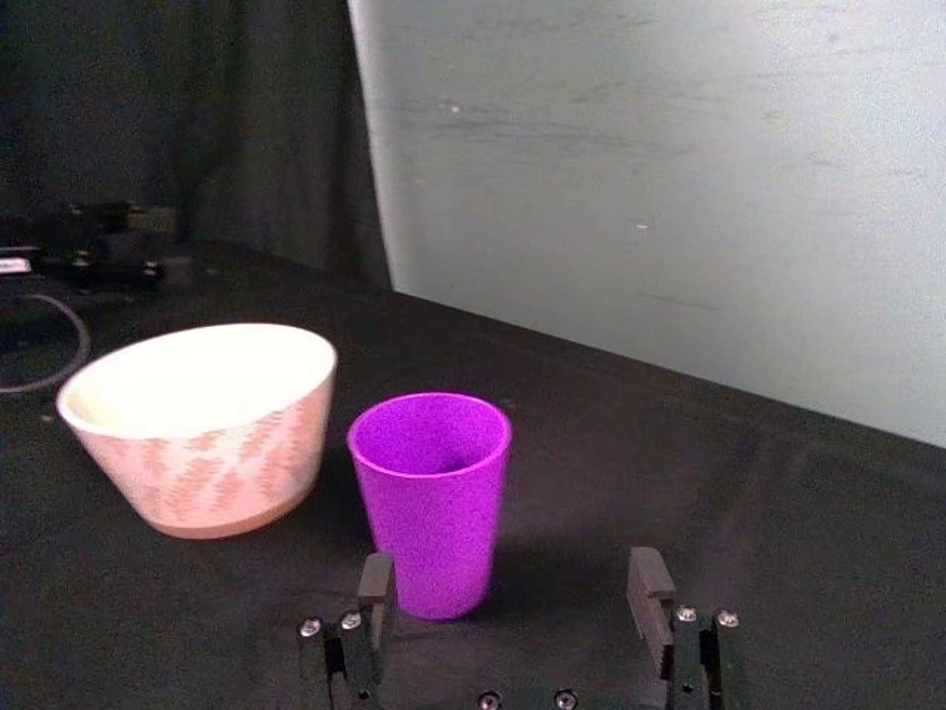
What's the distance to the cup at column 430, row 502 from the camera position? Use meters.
0.217
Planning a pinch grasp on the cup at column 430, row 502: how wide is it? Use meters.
0.059
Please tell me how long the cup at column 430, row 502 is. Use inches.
3.7
